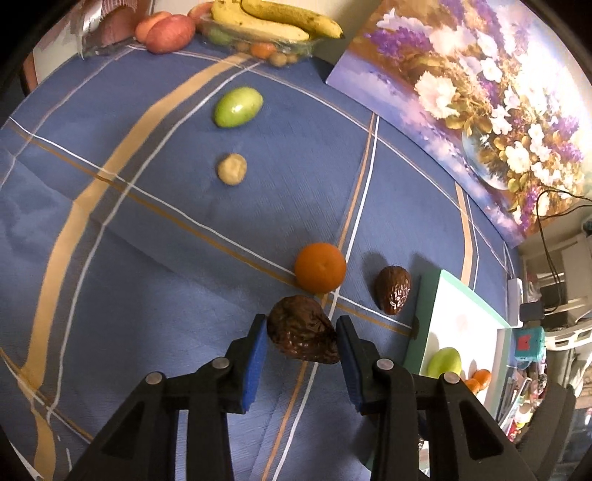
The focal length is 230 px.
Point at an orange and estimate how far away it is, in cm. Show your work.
Location: (320, 267)
Opposite edges: (295, 275), (346, 262)
Span in pixels = sqrt((346 - 295)^2 + (275 - 262)^2) = 53 px
Actual span ≈ 3.8 cm
Distance = focal length * actual span / span in pixels = 230 * 3.8 / 53 = 16.5 cm
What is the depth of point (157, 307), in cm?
13.2
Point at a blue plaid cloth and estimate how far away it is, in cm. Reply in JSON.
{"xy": [148, 258], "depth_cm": 13.7}
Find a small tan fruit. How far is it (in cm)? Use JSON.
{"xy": [231, 169], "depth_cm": 16.0}
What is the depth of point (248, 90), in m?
0.17
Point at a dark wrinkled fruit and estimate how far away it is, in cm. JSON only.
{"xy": [304, 330], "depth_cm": 11.1}
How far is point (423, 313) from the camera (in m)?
0.19
